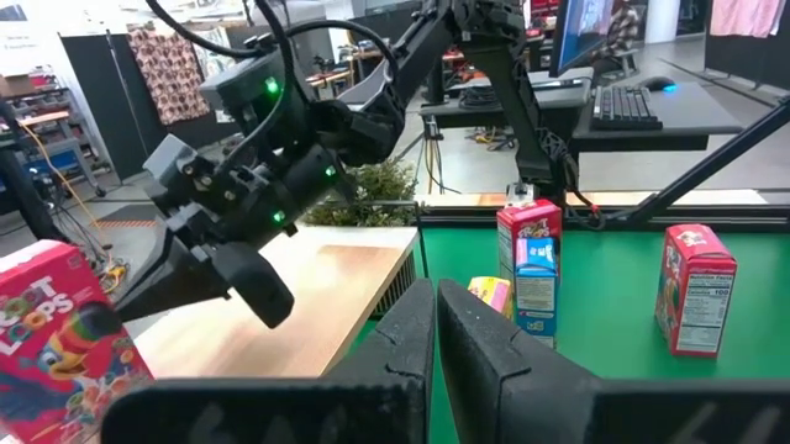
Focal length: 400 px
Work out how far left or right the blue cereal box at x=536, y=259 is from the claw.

Measured left/right from the fingertips, the blue cereal box at x=536, y=259 sits 13.1 cm to the right.

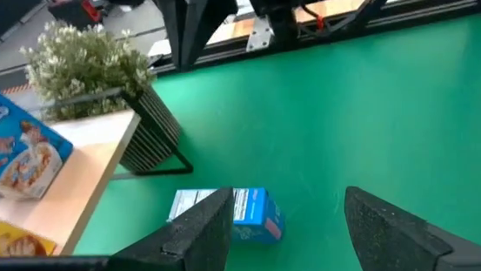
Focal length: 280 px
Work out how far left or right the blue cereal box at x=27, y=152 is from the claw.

Measured left/right from the fingertips, the blue cereal box at x=27, y=152 sits 25.8 cm to the left.

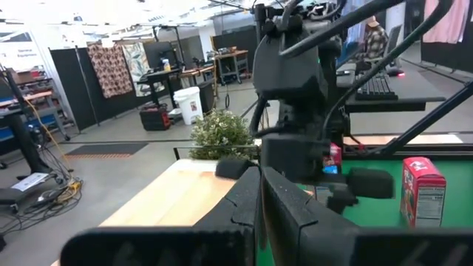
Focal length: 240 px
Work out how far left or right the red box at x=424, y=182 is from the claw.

Measured left/right from the fingertips, the red box at x=424, y=182 sits 29.3 cm to the right.

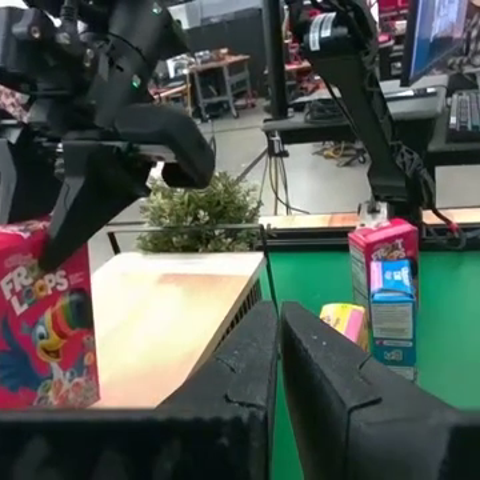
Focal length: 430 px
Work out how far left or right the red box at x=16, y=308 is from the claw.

Measured left/right from the fingertips, the red box at x=16, y=308 sits 13.3 cm to the left.

